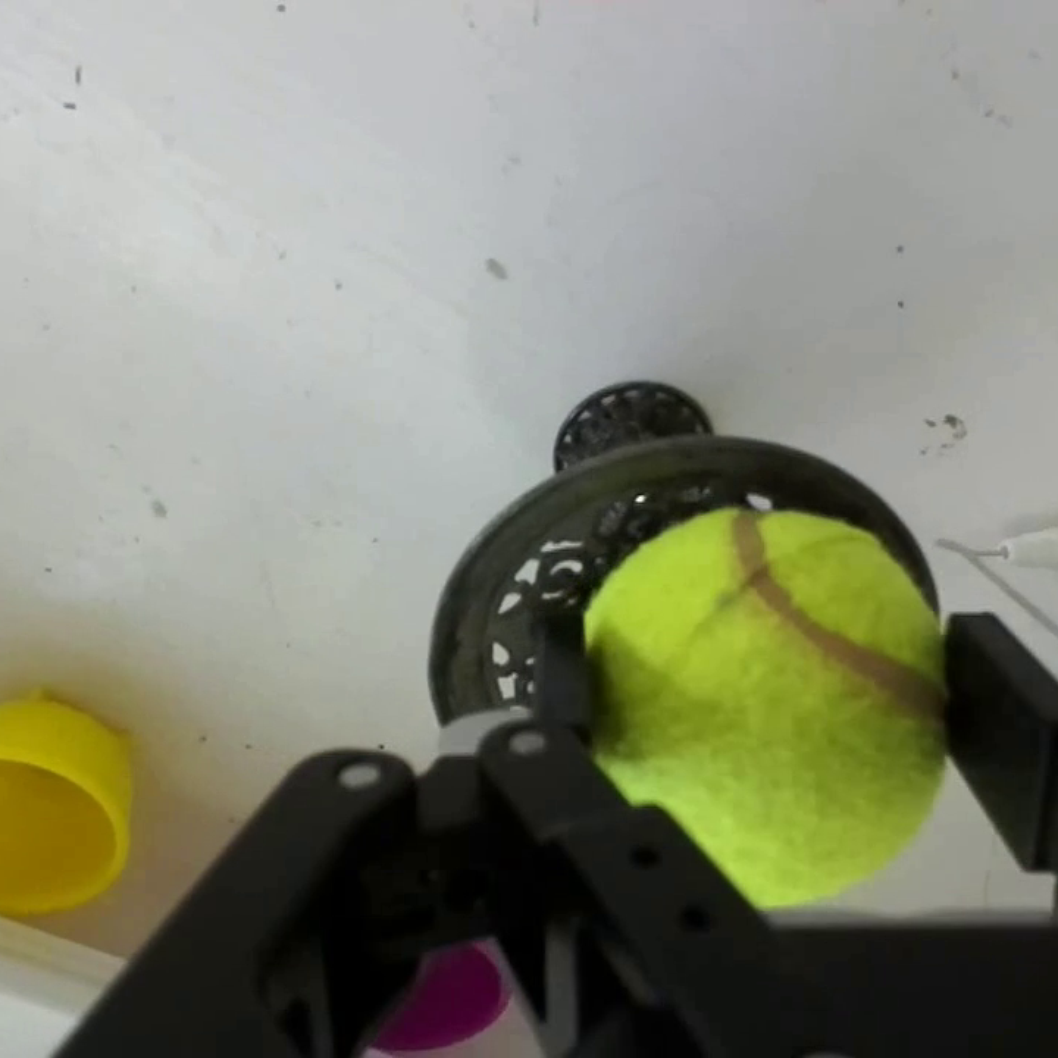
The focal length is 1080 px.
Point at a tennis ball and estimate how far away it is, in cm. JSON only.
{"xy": [761, 626], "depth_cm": 15.2}
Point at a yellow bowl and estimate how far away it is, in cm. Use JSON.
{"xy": [11, 798], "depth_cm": 29.9}
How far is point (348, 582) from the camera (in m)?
0.285
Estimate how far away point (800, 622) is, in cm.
15.3
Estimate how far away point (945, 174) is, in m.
0.239
